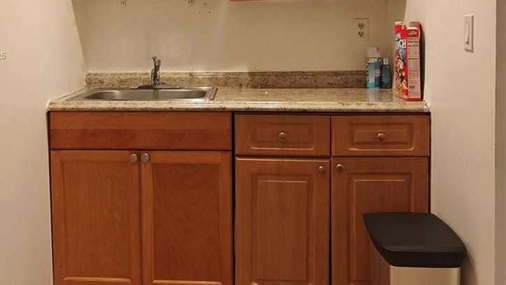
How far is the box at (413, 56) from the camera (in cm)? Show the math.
Edges: (411, 21), (413, 101)
Actual size ≈ 32.8 cm
Size in pixels = √((413 - 411)² + (101 - 21)²) = 80 px
Focal length ≈ 580 px
Distance = focal length × actual size / size in pixels = 580 × 32.8 / 80 = 237.8 cm
